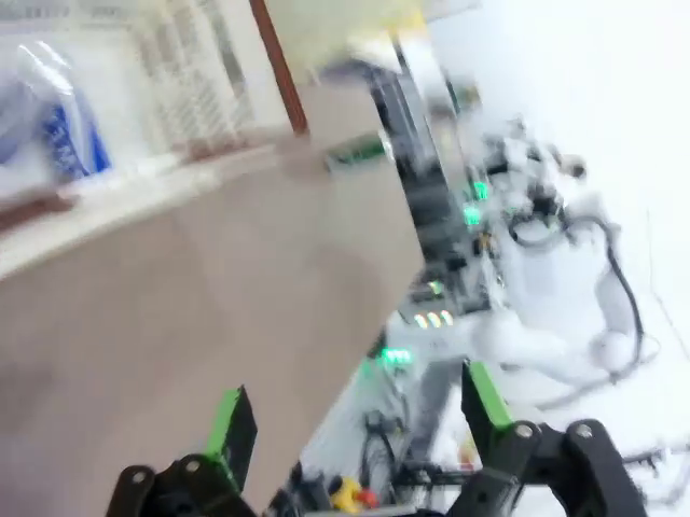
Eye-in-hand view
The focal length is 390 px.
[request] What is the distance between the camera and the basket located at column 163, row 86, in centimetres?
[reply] 37.8 centimetres
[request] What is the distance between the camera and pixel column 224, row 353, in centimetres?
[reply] 46.1 centimetres
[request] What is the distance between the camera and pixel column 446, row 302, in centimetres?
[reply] 269.9 centimetres
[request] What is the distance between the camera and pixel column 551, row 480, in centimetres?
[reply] 9.0 centimetres
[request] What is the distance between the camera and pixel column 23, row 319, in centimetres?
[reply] 25.0 centimetres
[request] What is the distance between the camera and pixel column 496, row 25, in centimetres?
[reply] 306.0 centimetres
